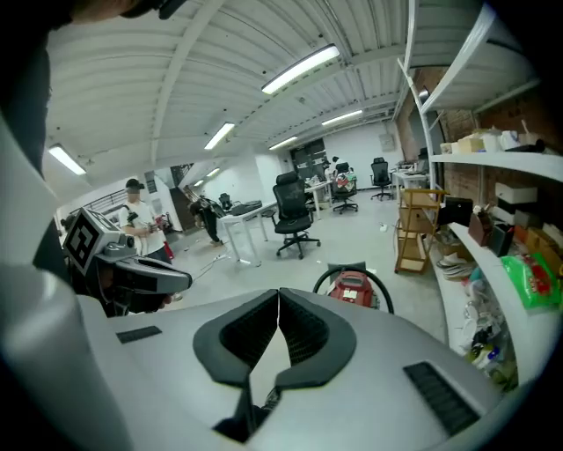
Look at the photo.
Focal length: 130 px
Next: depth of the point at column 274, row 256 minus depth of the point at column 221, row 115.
-37 cm
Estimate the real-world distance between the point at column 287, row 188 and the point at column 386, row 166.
336 cm
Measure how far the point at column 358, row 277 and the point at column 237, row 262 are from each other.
191 cm
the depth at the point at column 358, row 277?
66 cm
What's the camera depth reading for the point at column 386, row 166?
309 cm
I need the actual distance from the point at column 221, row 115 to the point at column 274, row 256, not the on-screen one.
325 cm
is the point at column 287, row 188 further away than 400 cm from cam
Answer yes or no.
no
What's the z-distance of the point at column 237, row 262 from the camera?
215 cm
